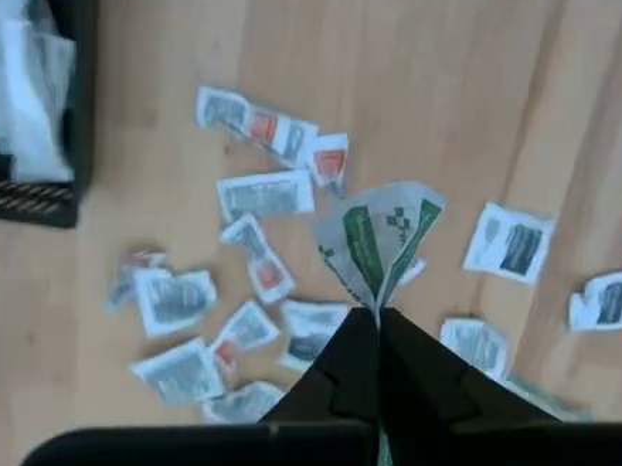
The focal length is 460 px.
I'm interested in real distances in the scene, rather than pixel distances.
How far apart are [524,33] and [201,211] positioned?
23.5cm

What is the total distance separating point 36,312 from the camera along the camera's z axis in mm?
327

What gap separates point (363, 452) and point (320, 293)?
0.959 feet

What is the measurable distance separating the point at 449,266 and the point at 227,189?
6.42 inches

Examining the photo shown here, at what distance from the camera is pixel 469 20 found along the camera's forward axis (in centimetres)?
27.9

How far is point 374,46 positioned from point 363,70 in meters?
0.02

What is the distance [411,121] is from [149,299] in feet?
0.70

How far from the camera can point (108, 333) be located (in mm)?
333

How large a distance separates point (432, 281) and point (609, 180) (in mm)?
139

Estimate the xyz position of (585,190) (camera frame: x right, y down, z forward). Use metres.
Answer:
(0.190, -0.029, 0.309)

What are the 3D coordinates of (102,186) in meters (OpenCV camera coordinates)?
(-0.135, -0.030, 0.303)

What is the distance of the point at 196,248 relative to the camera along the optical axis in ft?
1.03

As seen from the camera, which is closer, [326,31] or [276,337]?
[326,31]

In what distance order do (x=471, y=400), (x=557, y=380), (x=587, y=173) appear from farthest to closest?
(x=557, y=380) → (x=587, y=173) → (x=471, y=400)

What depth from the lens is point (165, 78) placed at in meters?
0.29

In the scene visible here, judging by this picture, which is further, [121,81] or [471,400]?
[121,81]

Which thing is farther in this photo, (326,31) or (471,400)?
(326,31)

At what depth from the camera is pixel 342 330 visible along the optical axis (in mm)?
92

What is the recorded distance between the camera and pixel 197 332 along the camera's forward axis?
33.4 centimetres

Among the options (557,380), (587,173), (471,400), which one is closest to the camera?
(471,400)

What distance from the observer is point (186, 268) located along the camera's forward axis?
1.046 ft

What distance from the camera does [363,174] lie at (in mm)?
303

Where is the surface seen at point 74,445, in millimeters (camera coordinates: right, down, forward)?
(-18, 16, 35)
